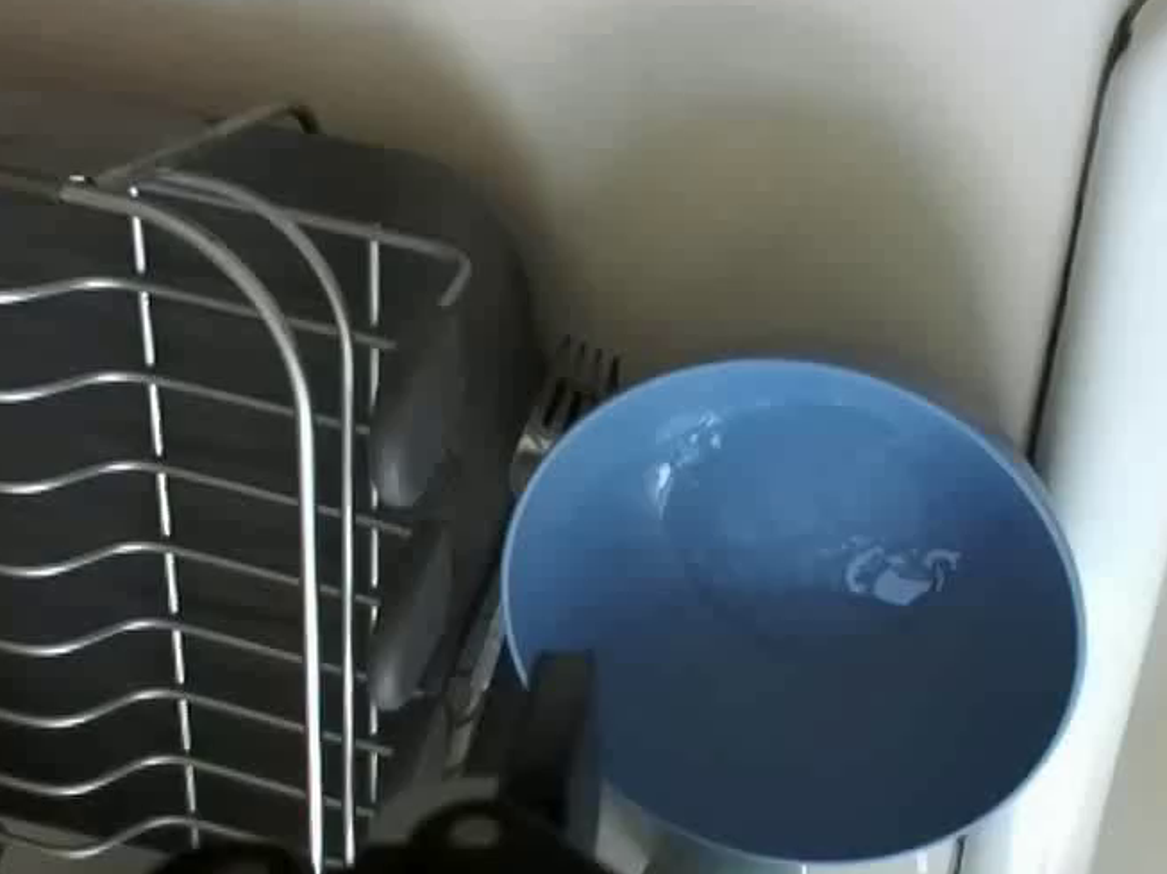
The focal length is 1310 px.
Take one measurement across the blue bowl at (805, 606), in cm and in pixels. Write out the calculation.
Actual span ≈ 16.9 cm
Opposite edges: (503, 613), (1080, 613)
Apparent span = 1080 − 503 = 577 px
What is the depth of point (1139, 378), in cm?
37.5
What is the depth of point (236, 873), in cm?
10.5
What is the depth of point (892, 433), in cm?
40.6
